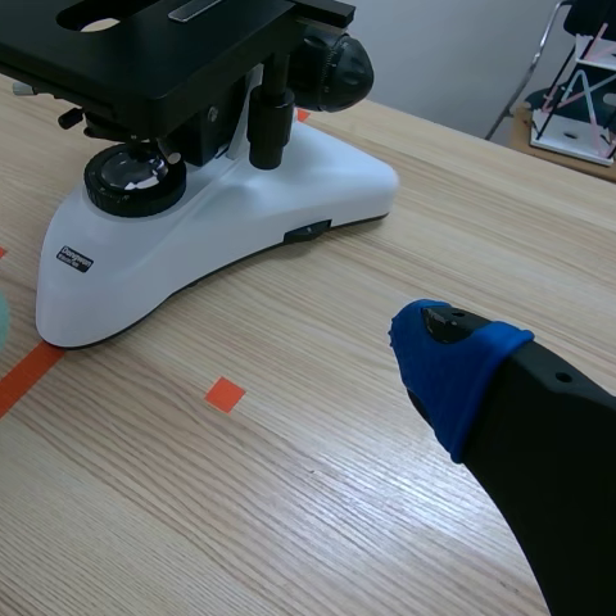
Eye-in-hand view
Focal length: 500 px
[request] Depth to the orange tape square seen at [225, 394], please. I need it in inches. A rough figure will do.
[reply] 13 in
